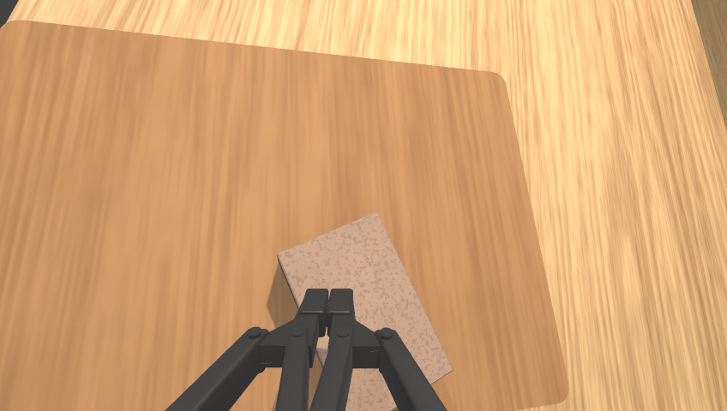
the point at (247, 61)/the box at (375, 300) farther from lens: point at (247, 61)
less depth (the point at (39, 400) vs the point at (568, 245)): point at (39, 400)
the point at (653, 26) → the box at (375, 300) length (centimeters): 48.4
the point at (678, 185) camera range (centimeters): 32.4
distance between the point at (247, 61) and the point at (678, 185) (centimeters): 42.4
